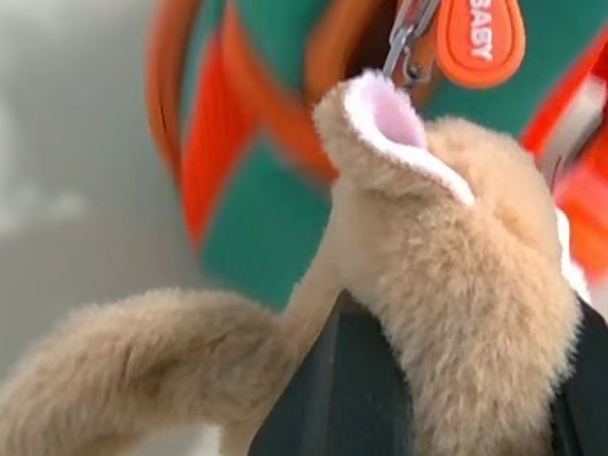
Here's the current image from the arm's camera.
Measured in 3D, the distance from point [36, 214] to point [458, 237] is 21.0 centimetres.
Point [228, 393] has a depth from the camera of 9.1 centimetres.
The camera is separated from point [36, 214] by 25.3 centimetres.
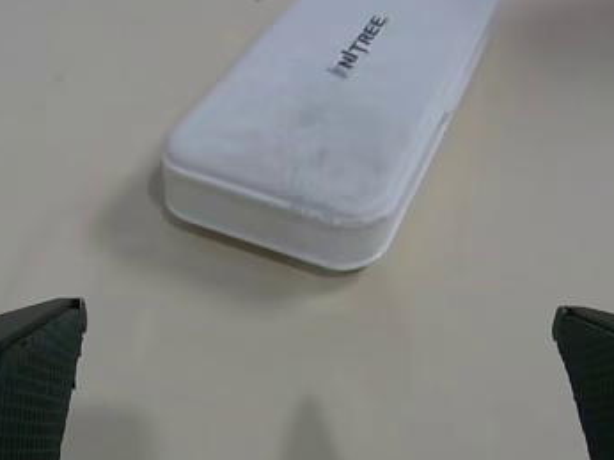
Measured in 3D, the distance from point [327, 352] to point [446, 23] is 12.8 centimetres.
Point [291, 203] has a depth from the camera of 18.6 centimetres.
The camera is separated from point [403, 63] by 23.2 centimetres.
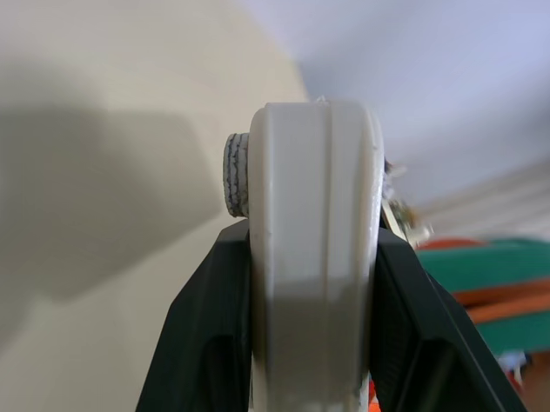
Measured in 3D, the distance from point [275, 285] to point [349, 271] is 1.5 centimetres.
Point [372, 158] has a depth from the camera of 6.8 centimetres.
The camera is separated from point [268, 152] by 6.9 centimetres.
